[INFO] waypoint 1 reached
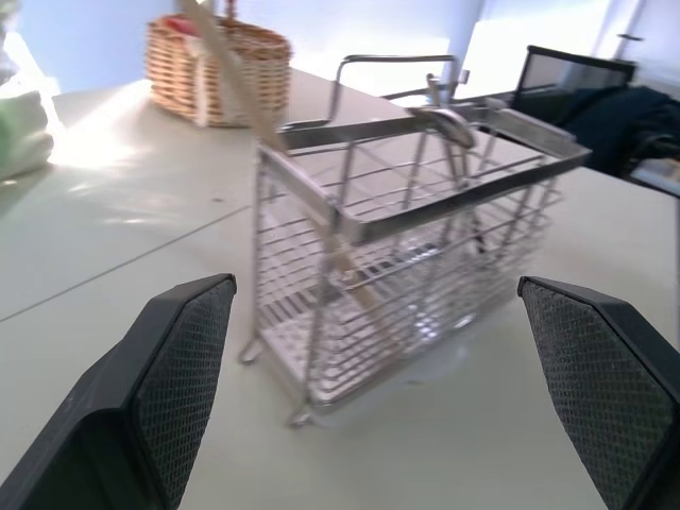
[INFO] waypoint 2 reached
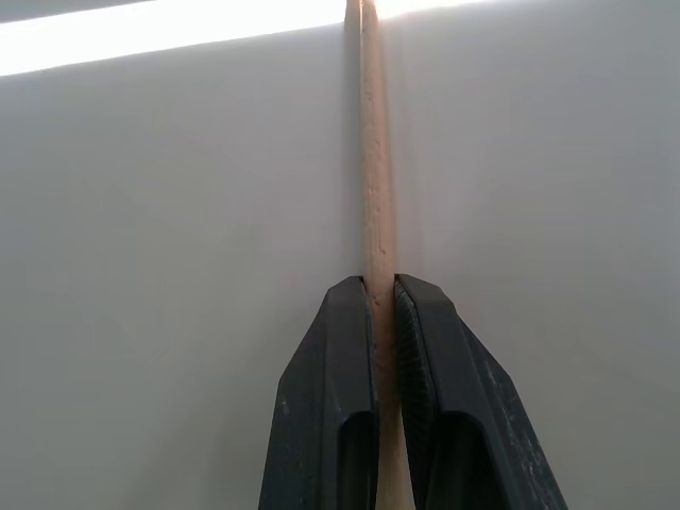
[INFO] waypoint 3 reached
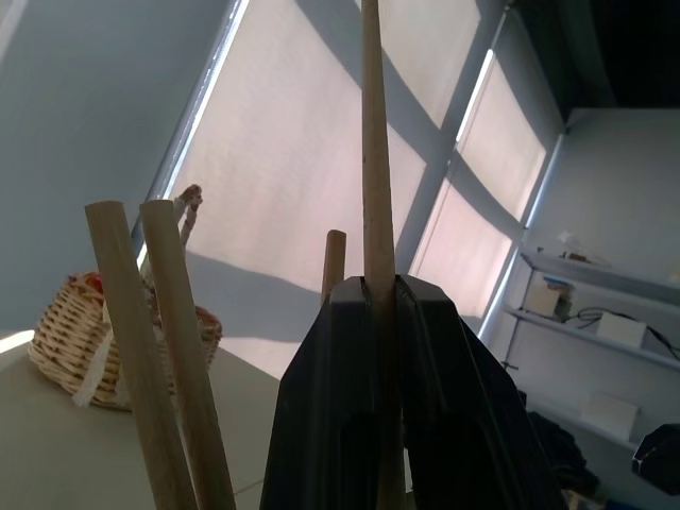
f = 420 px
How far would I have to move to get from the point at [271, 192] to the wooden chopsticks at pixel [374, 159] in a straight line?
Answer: Measured point to point, the point at [271, 192] and the wooden chopsticks at pixel [374, 159] are 108.9 centimetres apart.
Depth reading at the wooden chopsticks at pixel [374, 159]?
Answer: Measured from the camera, the wooden chopsticks at pixel [374, 159] is 10.0 centimetres away.
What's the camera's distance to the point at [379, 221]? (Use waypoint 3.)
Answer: The camera sees the point at [379, 221] at a depth of 9.6 centimetres.
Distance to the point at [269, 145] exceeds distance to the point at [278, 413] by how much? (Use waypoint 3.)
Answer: The distance from the camera to the point at [269, 145] exceeds that to the point at [278, 413] by 104.5 centimetres.
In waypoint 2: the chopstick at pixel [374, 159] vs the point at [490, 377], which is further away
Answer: Comparing the point at [490, 377] and the chopstick at pixel [374, 159], the more distant object is the chopstick at pixel [374, 159].
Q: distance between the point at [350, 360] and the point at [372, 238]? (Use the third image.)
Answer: The actual distance between the point at [350, 360] and the point at [372, 238] is close to 3.6 centimetres.
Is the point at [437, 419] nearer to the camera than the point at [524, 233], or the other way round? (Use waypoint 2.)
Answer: Of the point at [524, 233] and the point at [437, 419], the lower depth value goes to the point at [437, 419].
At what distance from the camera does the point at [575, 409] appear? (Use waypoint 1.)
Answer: The point at [575, 409] sits 8.0 centimetres from the camera.
